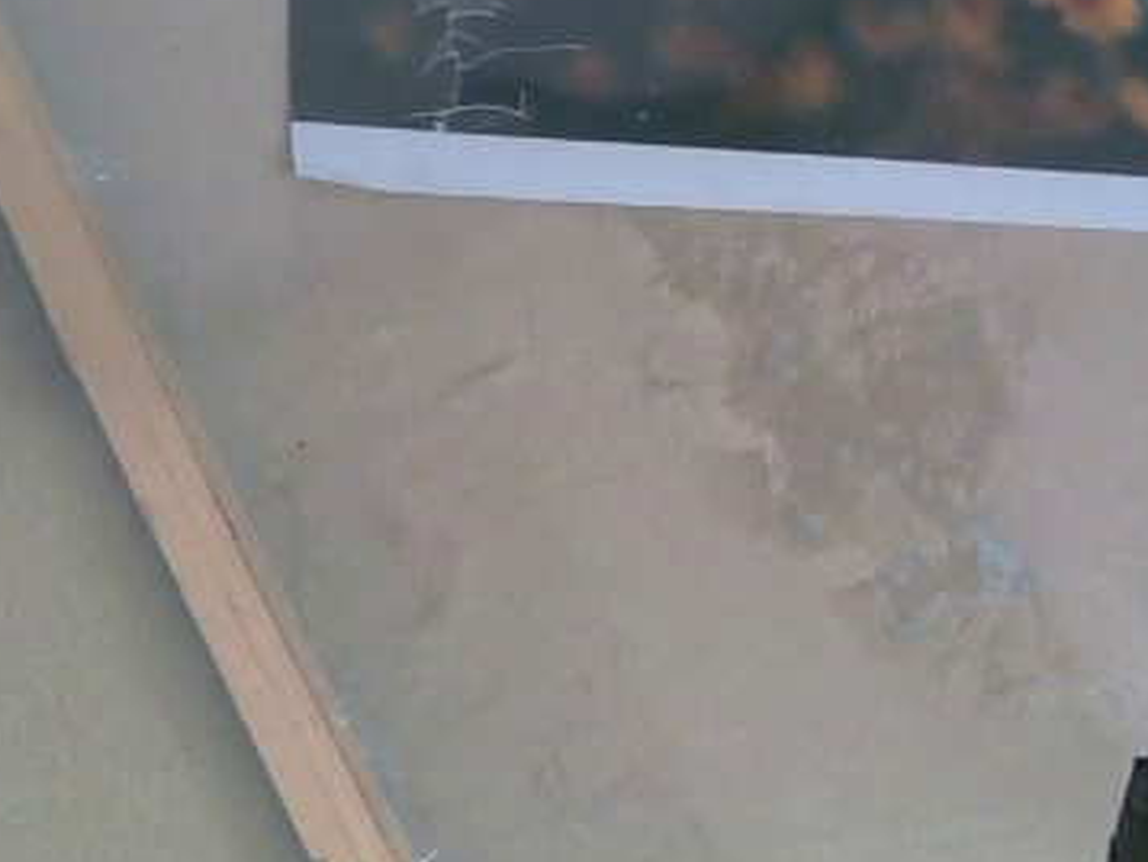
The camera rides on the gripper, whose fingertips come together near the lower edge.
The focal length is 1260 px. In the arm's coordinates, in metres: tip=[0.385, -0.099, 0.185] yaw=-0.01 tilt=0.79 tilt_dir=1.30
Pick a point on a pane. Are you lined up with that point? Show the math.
Pane: pixel (760, 570)
Spot straight below the gripper: (341, 814)
Error right in the picture ~ 0.096 m
Error up in the picture ~ 0.052 m
Picture right, in the arm's axes = (cos(yaw), sin(yaw)) = (cos(-0.01), sin(-0.01)) = (1.000, -0.010)
Picture up, in the arm's axes = (-sin(yaw), cos(yaw)) = (0.010, 1.000)
Move = error right * picture right + error up * picture up = 0.096 * (1.000, -0.010) + 0.052 * (0.010, 1.000) = (0.097, 0.051) m
New position = tip + move = (0.385, -0.099) + (0.097, 0.051) = (0.482, -0.048) m
Distance to move = sqrt(0.097**2 + 0.051**2) = 0.110 m
Lined up (within 0.02 m)? 0.110 >= 0.02, so no
